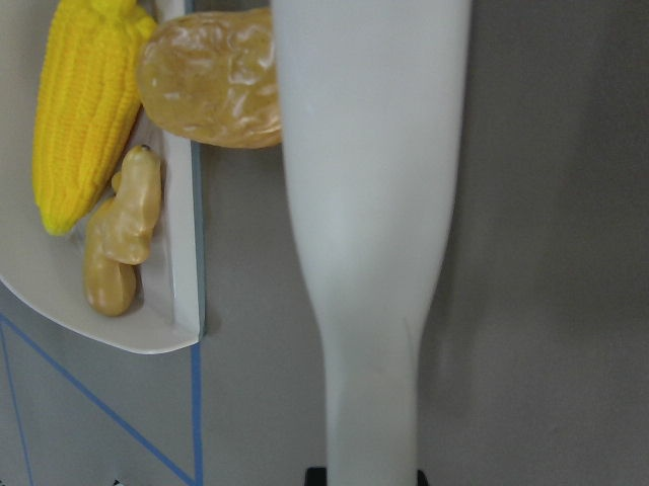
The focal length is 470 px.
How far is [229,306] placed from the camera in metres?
0.286

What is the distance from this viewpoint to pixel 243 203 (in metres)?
0.256

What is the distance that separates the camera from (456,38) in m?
0.118

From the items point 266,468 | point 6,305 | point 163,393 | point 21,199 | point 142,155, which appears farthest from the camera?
point 6,305

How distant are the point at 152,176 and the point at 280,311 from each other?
0.106 meters

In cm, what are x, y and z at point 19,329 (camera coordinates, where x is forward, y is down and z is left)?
(53.6, 10.1, 35.1)

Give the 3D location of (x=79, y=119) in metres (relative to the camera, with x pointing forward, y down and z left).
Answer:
(0.264, -0.069, 0.139)

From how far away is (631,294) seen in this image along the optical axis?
0.154m

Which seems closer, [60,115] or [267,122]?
[267,122]

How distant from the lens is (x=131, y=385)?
39.4 centimetres

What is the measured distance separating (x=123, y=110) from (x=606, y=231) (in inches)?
9.46

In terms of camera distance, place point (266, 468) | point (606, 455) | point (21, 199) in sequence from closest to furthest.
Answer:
point (606, 455) < point (266, 468) < point (21, 199)

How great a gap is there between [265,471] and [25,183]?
261 mm

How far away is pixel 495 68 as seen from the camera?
161 millimetres

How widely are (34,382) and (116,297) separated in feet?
1.104

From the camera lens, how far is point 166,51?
199mm

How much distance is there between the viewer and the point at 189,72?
0.197 metres

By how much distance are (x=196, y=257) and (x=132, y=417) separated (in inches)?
8.32

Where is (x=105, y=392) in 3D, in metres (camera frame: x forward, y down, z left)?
(0.429, 0.139, 0.201)

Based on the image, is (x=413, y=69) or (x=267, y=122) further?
(x=267, y=122)

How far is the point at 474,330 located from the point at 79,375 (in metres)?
0.414

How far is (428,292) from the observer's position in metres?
0.123

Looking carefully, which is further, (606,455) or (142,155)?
(142,155)
